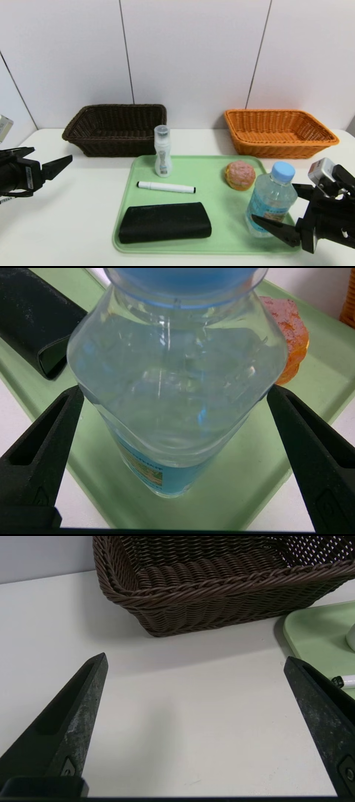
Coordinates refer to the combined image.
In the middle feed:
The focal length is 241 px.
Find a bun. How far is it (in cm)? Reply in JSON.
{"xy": [289, 323], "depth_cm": 16.8}
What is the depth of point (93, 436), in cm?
19.2
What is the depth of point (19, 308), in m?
0.21
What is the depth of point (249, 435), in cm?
18.8
